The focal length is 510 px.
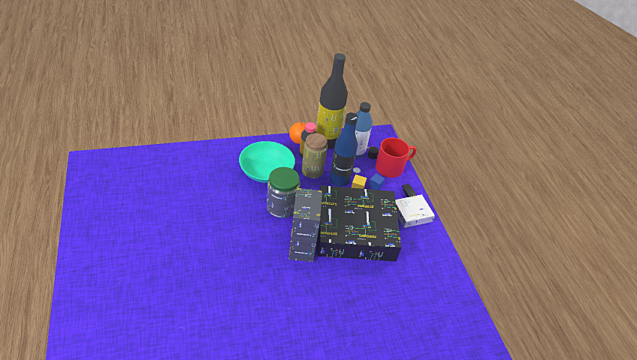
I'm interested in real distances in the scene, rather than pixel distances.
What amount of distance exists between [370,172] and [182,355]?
28.47 inches

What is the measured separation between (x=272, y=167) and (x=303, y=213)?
13.61 inches

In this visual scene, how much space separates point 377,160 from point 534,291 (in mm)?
1108

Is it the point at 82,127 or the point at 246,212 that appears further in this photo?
the point at 82,127

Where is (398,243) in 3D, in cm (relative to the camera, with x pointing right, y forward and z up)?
(19.5, 124.8, -15.5)

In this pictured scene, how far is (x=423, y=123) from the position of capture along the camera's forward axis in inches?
111.67

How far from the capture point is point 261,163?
146.6cm

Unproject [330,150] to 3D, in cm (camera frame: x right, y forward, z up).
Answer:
(3.7, 154.2, 8.9)

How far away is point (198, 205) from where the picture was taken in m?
1.341

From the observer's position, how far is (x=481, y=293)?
82.83 inches

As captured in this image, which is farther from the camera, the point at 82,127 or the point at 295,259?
the point at 82,127

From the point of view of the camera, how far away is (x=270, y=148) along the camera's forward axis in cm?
148.0

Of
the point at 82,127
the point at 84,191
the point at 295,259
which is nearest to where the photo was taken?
the point at 295,259

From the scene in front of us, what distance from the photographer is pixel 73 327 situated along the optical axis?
3.543 ft

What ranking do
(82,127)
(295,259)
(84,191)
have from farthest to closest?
(82,127), (84,191), (295,259)

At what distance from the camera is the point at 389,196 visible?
4.441ft

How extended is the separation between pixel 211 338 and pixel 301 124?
67.6 cm

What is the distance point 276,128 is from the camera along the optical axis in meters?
2.677

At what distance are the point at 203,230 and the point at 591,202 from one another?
2.066 m

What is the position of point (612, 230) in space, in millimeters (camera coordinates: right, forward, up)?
(1393, 2426, -240)

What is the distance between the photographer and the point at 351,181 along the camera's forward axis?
4.798ft

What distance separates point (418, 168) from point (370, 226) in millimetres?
1368
